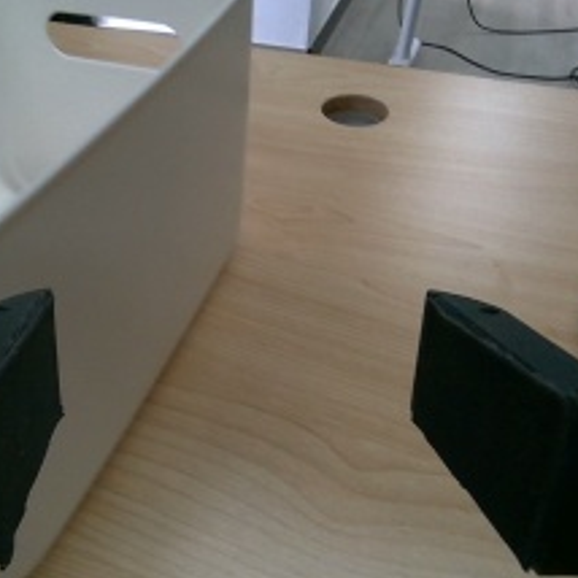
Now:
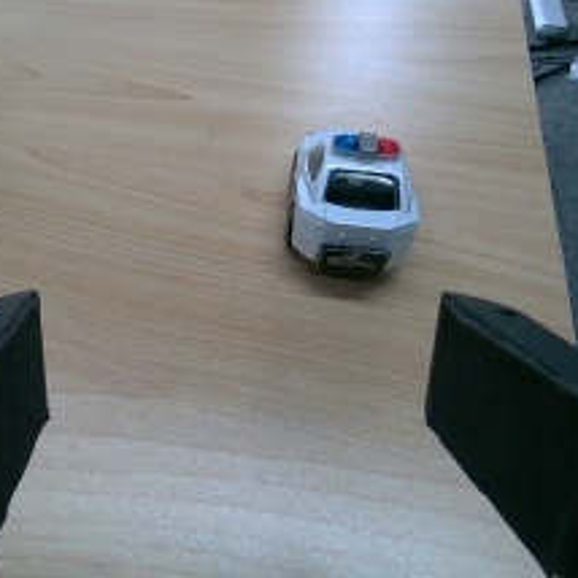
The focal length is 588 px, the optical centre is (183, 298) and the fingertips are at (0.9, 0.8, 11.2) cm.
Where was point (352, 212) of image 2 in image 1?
out of view
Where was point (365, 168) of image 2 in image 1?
out of view
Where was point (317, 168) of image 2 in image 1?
out of view
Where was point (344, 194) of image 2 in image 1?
out of view
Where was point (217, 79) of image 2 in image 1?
[499, 234]
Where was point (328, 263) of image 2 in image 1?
out of view
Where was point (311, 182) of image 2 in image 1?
out of view
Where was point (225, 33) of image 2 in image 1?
[495, 195]
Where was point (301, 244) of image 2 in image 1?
out of view
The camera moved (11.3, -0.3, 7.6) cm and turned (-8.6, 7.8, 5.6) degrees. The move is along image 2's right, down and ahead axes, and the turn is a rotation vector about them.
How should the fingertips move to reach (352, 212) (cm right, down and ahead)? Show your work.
Same point in image 1: out of view, so can't triangulate
Depth ≈ 18.4 cm
Right of the camera = (x - centre x) × depth / focal length = (352 - 183) × 18.4 / 588 = 5.3 cm
Down from the camera = (y - centre y) × depth / focal length = (212 - 298) × 18.4 / 588 = -2.7 cm
From the fingertips = (right, down, depth) - fingertips = (5.3, -2.7, 18.4) - (0.9, 0.8, 11.2) = (4.4, -3.5, 7.2) cm
Is that point where the fingertips would close? no
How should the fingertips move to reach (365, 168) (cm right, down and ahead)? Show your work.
Same point in image 1: out of view, so can't triangulate
Depth ≈ 18.6 cm
Right of the camera = (x - centre x) × depth / focal length = (365 - 183) × 18.6 / 588 = 5.8 cm
Down from the camera = (y - centre y) × depth / focal length = (168 - 298) × 18.6 / 588 = -4.1 cm
From the fingertips = (right, down, depth) - fingertips = (5.8, -4.1, 18.6) - (0.9, 0.8, 11.2) = (4.9, -4.9, 7.4) cm
Is that point where the fingertips would close? no
